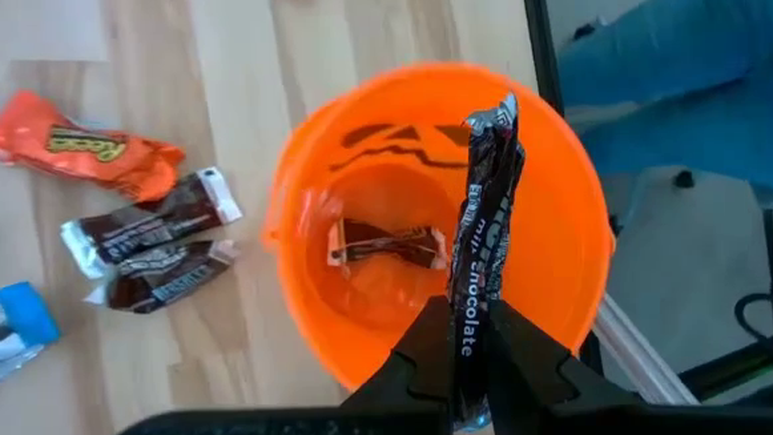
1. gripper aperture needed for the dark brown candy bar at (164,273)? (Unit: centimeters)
Around 3.0 cm
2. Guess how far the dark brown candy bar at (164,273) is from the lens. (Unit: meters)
Around 0.220 m
